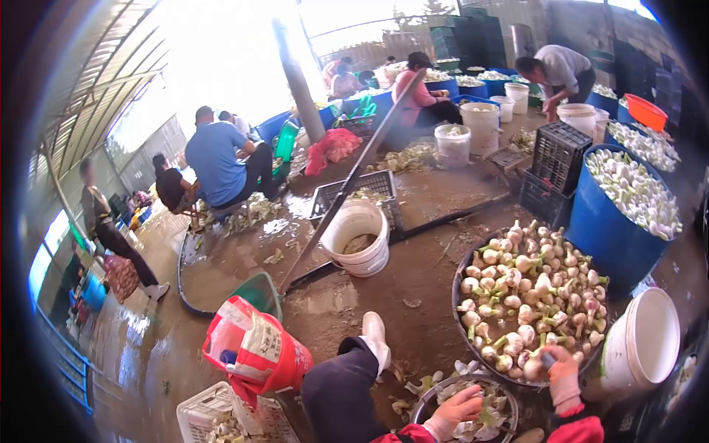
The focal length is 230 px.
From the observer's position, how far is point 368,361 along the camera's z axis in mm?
514

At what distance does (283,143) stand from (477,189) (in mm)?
2046

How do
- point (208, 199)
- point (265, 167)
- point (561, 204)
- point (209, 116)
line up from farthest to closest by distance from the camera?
point (265, 167), point (208, 199), point (209, 116), point (561, 204)

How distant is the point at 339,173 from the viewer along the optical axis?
5.946ft

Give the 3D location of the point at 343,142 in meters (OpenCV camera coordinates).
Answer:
(-0.270, -0.726, 1.836)

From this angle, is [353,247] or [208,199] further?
[208,199]

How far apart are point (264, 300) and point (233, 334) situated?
523mm

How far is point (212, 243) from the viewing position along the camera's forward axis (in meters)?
1.80

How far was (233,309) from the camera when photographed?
1.808 feet

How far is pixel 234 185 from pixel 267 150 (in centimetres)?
47.4

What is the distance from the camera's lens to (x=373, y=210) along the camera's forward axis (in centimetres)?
99.5

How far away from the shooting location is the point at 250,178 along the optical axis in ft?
5.06

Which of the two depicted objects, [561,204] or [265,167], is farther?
[265,167]

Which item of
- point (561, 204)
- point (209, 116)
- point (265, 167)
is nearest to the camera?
point (561, 204)

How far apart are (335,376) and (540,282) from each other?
2.061 feet

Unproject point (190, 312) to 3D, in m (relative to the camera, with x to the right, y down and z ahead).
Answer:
(-1.401, 0.636, 1.220)

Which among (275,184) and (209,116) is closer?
(209,116)

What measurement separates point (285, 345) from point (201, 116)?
1669 millimetres

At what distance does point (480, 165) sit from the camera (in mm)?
1554

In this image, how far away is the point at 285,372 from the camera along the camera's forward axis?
0.58 meters

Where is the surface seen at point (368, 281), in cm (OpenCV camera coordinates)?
(-3.2, 24.8, 104.6)

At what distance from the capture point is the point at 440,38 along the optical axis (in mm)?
3537

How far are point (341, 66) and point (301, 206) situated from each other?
10.933 feet
